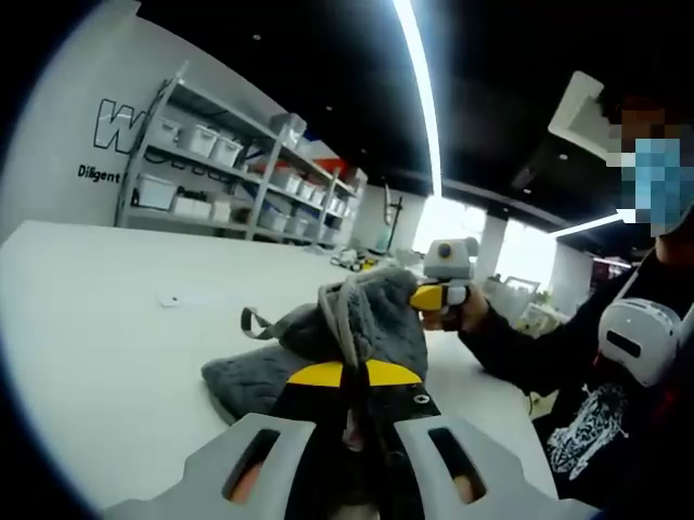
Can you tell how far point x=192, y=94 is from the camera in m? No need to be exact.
1.2 m
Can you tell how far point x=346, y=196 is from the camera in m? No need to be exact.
5.0 m
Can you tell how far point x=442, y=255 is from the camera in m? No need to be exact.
0.3 m
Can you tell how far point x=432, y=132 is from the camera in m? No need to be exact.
2.6 m
